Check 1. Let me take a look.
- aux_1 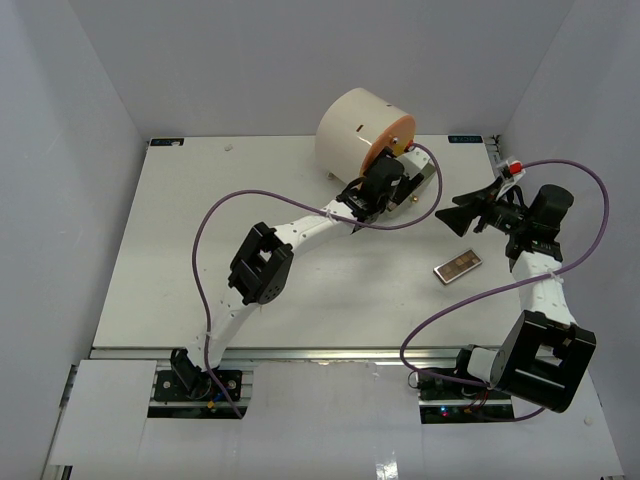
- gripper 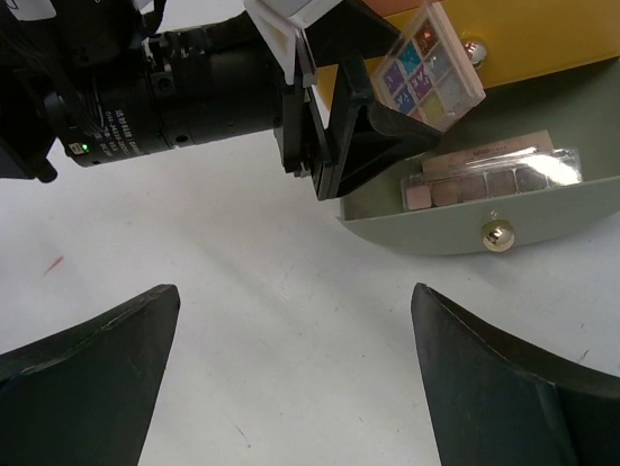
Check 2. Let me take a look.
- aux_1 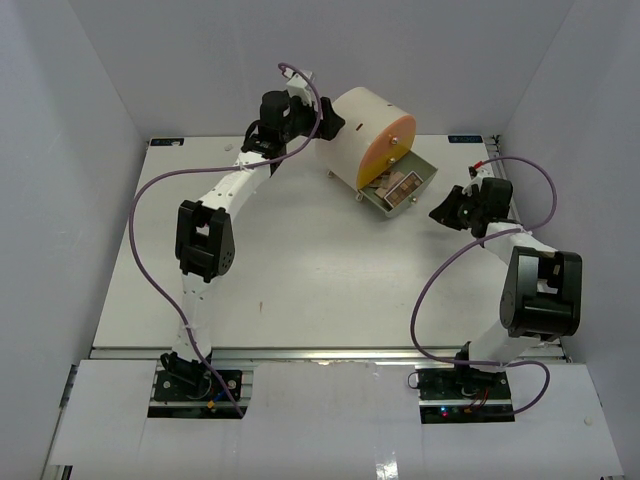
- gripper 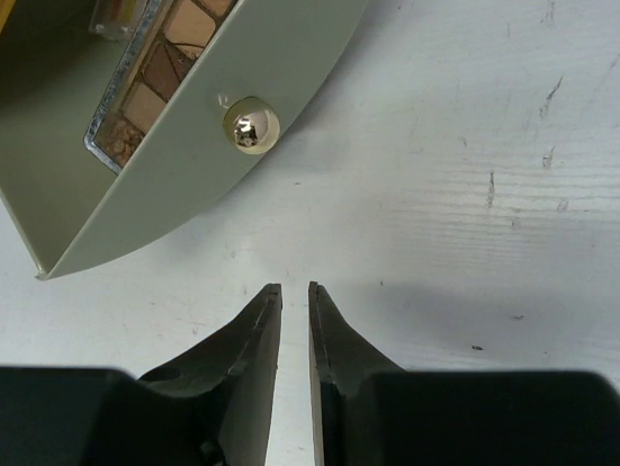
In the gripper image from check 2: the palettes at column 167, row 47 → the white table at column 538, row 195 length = 16.7 cm.
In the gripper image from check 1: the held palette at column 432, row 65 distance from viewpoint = 27.1 cm.
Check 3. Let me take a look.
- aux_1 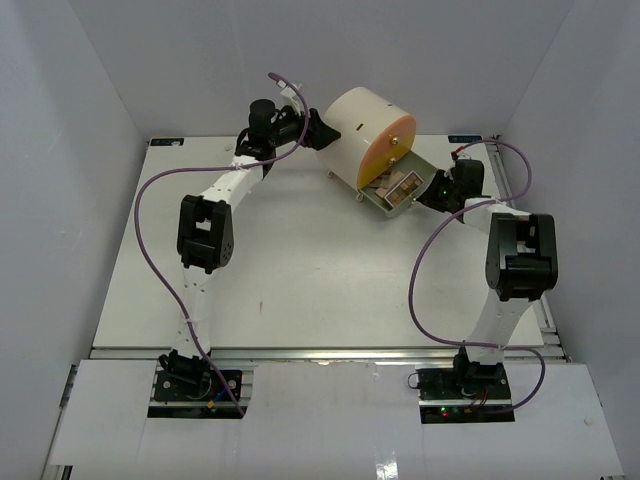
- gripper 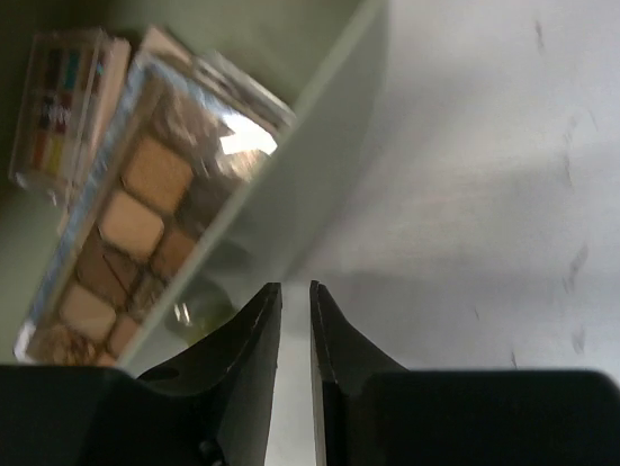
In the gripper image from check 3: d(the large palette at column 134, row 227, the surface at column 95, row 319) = 4.1 cm.
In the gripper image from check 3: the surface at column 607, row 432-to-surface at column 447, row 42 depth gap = 13.2 cm.
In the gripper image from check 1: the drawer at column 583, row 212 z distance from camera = 30.5 cm.
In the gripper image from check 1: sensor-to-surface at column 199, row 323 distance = 42.6 cm.
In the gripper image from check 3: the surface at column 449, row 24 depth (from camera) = 16.3 cm.
